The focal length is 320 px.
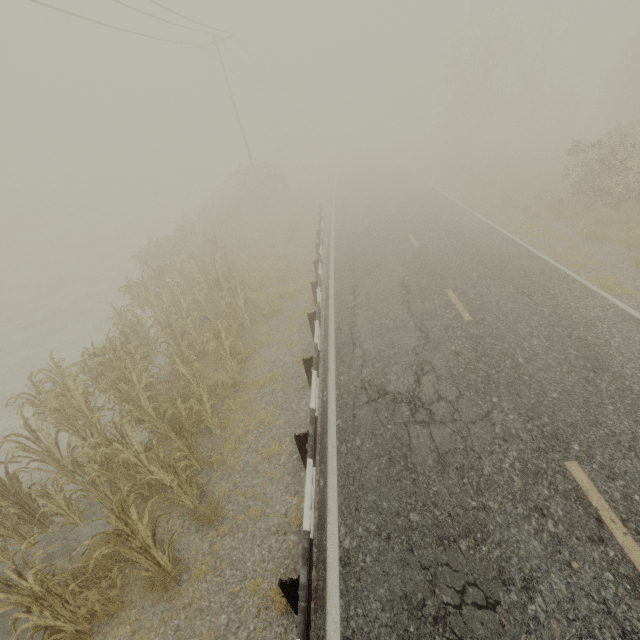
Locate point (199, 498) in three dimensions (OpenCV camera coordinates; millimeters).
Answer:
(-2159, 3199, 5734)

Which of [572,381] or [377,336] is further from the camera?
[377,336]

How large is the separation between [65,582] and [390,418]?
575cm

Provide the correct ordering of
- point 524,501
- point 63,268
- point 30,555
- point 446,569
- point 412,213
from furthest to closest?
point 63,268
point 412,213
point 30,555
point 524,501
point 446,569

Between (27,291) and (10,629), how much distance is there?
22.5 metres

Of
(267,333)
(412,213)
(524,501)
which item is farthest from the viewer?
(412,213)

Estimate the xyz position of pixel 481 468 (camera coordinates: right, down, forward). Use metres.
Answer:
(2.52, 2.31, 4.98)

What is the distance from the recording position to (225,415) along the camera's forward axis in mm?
7324

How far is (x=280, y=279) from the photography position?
13.3m

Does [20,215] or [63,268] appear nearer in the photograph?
[63,268]

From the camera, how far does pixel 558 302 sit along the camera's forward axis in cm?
834

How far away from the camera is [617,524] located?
4.05m

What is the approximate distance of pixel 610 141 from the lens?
42.2 ft

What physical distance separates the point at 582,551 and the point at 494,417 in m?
2.11

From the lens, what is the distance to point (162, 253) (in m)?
15.9

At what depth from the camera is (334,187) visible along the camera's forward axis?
3022 centimetres

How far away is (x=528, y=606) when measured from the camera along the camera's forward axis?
358cm

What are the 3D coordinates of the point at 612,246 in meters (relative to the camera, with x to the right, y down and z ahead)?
(9.95, -2.50, 10.88)

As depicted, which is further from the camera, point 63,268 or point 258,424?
point 63,268

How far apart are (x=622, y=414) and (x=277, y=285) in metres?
10.9

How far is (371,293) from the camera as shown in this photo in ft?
34.9
